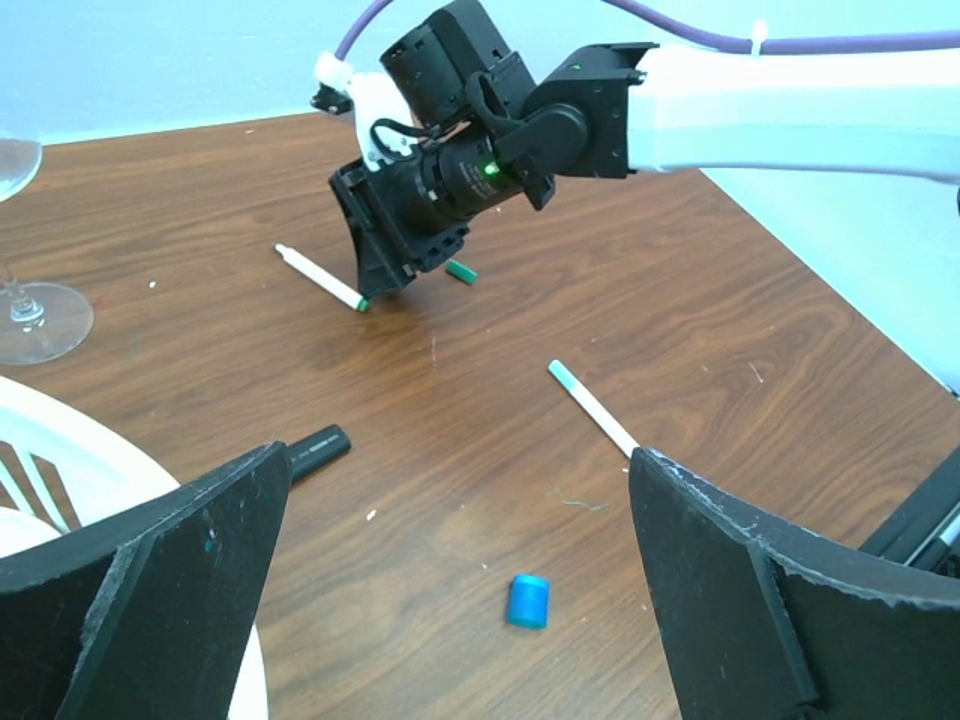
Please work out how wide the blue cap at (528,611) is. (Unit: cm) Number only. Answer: 2.5
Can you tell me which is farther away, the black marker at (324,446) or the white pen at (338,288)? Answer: white pen
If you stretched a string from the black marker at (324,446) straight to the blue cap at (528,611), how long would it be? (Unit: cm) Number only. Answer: 18.3
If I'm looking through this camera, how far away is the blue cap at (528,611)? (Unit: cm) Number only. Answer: 38.9
